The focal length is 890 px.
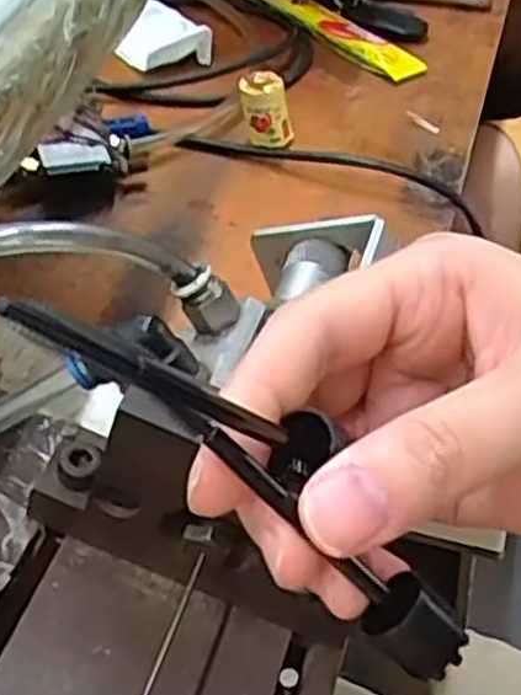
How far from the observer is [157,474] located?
24.4cm

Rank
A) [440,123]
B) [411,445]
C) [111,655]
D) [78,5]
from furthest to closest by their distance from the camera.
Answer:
[440,123] → [78,5] → [111,655] → [411,445]

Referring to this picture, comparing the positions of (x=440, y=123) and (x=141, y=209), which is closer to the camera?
(x=141, y=209)

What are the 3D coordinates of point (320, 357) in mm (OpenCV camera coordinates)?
(12, 2, 180)

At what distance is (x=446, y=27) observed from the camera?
0.663m

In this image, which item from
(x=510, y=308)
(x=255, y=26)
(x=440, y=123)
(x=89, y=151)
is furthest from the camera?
(x=255, y=26)

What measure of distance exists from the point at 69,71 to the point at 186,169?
0.636 feet

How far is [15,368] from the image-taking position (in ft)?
1.105

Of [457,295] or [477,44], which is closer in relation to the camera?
[457,295]

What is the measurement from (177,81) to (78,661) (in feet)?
1.359

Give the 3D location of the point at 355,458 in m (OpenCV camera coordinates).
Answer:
(0.017, 0.020, 0.163)

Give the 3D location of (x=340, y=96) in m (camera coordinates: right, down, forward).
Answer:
(0.053, -0.165, 0.577)

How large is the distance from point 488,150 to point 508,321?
52.0cm

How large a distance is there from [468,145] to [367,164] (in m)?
0.082

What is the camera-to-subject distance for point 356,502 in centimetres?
15.7

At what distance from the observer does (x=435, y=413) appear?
166mm

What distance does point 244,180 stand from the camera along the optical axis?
496 millimetres

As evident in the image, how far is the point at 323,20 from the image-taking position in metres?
0.641

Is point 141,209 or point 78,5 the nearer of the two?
point 78,5

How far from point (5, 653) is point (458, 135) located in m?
0.410

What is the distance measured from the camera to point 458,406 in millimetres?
168

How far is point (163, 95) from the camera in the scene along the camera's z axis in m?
0.567

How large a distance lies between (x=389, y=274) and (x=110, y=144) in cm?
33.4
